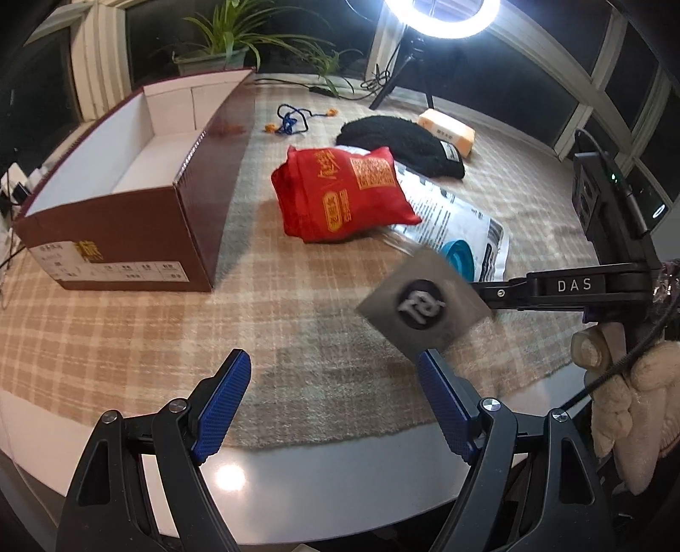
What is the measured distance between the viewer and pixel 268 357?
17.4 cm

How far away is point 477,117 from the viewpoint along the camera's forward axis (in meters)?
0.615

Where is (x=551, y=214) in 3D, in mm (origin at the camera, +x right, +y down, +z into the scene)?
(438, -137, 379)

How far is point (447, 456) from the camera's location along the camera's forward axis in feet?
0.490

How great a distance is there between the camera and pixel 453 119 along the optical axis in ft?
1.344

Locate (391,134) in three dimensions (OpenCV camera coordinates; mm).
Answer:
(80, -208, 319)

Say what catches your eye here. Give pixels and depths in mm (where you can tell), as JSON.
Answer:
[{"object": "open brown cardboard box", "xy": [127, 204], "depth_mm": 107}, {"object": "black knit hat", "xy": [404, 140], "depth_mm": 325}, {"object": "grey card", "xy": [425, 310]}, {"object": "red soft bag", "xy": [340, 191], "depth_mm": 209}, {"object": "funnel", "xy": [459, 254], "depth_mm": 210}, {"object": "ring light stand", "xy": [414, 54]}]

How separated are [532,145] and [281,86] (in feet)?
2.967

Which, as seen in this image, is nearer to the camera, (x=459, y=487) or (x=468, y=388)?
(x=468, y=388)

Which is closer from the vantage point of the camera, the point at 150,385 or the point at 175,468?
the point at 175,468

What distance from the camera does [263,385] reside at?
163 mm

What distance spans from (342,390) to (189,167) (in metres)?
0.173

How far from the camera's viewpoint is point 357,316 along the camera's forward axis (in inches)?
7.95

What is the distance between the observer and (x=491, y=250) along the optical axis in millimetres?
248

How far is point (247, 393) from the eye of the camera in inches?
6.21

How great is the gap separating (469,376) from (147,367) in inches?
10.03

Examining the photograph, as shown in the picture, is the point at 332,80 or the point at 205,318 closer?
the point at 205,318

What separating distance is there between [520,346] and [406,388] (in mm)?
138
